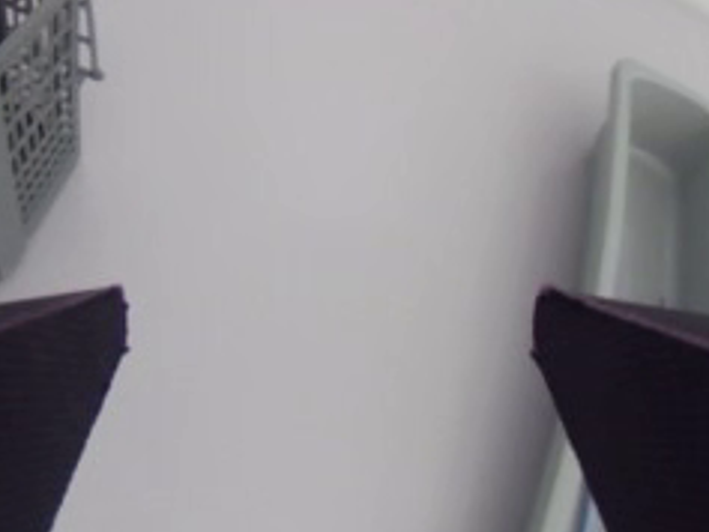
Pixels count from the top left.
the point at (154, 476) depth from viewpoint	249 mm
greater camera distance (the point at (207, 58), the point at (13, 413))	the point at (207, 58)
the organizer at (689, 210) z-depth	390 mm
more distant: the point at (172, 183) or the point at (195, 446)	the point at (172, 183)
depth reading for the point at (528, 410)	307 mm
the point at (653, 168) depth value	421 mm
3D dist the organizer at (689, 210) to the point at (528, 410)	182 mm
